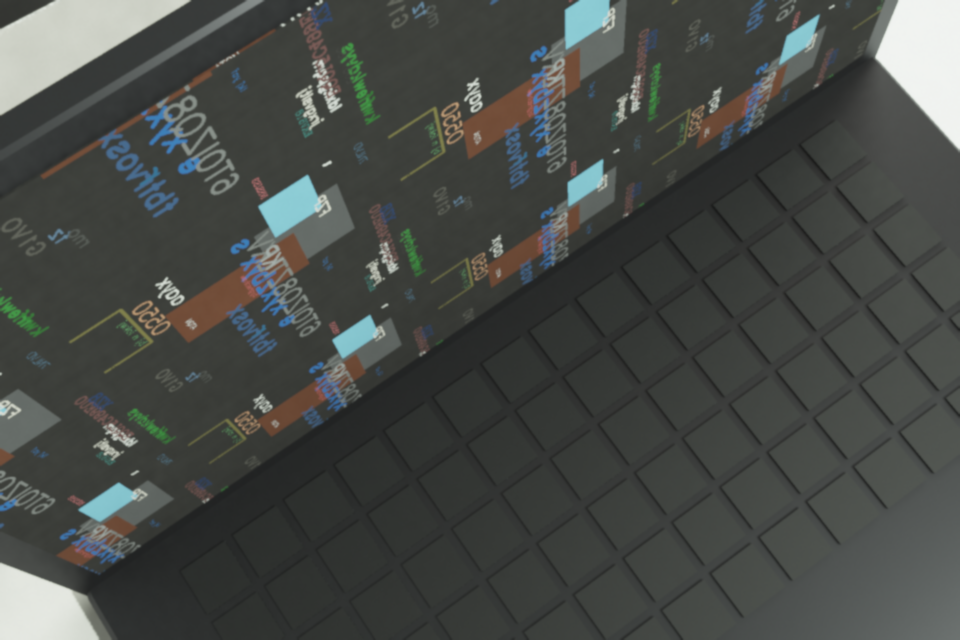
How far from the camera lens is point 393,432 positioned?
1.224ft

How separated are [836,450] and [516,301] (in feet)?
0.369

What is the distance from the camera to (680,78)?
12.84 inches

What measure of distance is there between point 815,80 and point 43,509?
274mm

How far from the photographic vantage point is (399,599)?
0.358 metres

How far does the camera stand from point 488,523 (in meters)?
0.364

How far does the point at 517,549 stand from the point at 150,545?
11.4cm

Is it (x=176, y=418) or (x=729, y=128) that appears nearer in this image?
(x=176, y=418)

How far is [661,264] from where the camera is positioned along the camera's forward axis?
0.388m

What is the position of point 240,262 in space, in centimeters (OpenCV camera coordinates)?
(-5.4, -1.3, 26.2)

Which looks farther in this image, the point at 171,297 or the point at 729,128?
the point at 729,128

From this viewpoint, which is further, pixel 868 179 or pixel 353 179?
pixel 868 179

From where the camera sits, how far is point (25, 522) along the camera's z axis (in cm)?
29.8

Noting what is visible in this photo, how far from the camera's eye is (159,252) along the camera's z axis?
0.787ft

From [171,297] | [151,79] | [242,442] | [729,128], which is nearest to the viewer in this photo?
[151,79]

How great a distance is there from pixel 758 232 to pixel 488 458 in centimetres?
11.8

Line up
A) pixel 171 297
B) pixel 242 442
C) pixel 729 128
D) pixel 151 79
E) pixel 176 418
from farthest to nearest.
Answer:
1. pixel 729 128
2. pixel 242 442
3. pixel 176 418
4. pixel 171 297
5. pixel 151 79

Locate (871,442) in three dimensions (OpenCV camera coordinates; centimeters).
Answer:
(12.4, 3.9, 37.1)

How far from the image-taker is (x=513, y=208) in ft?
1.073

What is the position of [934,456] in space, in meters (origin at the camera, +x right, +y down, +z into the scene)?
(0.143, 0.043, 0.368)

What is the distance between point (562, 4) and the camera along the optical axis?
0.847ft

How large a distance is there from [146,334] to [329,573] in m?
0.128

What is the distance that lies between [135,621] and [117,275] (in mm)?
161
